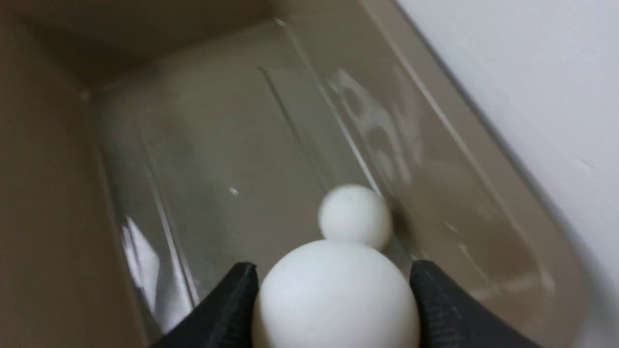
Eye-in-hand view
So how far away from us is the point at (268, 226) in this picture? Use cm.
Depth: 27.4 centimeters.

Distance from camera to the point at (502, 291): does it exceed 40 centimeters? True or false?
False

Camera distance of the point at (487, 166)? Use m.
Depth: 0.183 meters.

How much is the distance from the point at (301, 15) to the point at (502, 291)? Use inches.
~9.2 inches

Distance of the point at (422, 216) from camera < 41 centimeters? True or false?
True

